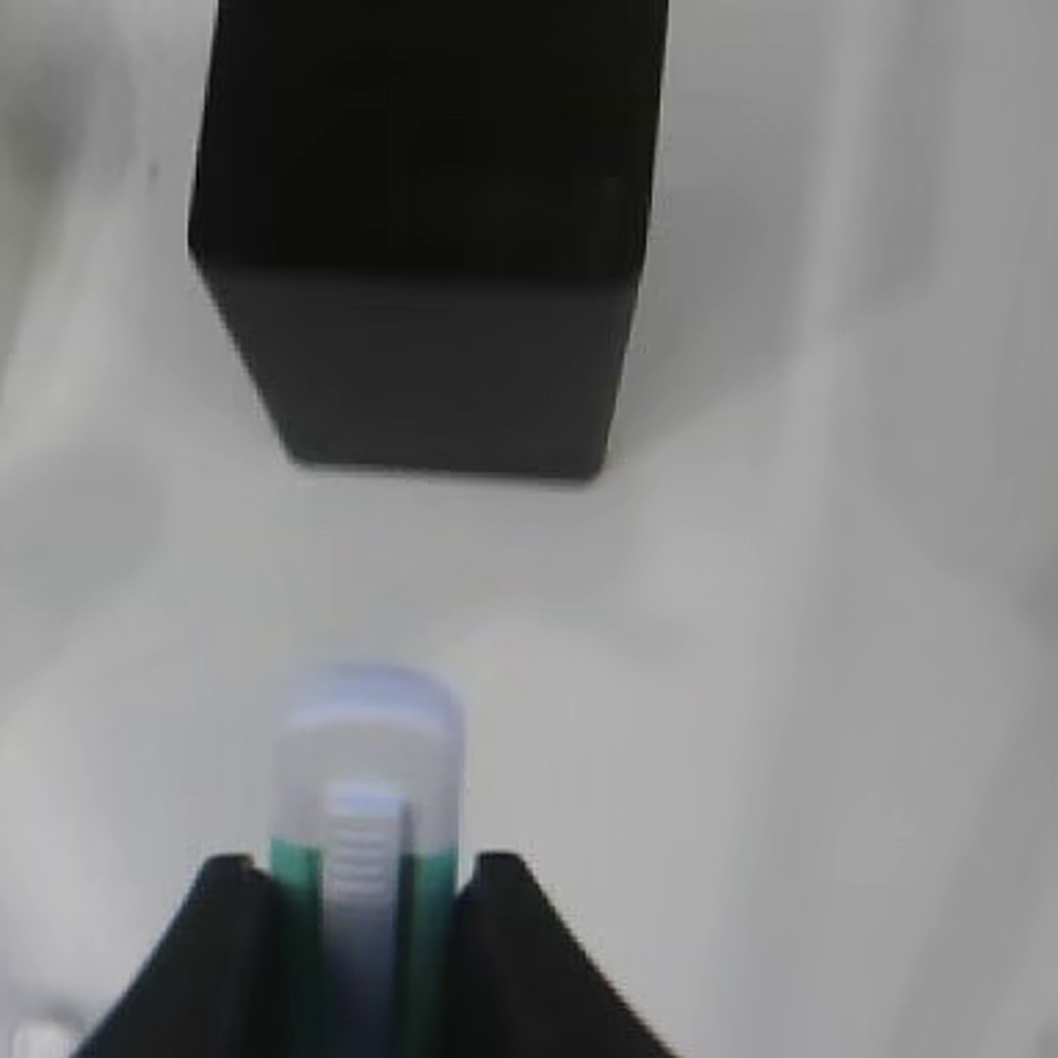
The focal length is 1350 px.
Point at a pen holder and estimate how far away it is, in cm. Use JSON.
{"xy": [432, 252], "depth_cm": 21.8}
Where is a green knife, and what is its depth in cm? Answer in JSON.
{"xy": [371, 761], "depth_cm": 10.5}
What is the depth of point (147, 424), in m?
0.329
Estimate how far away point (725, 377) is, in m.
0.315
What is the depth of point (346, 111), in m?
0.225
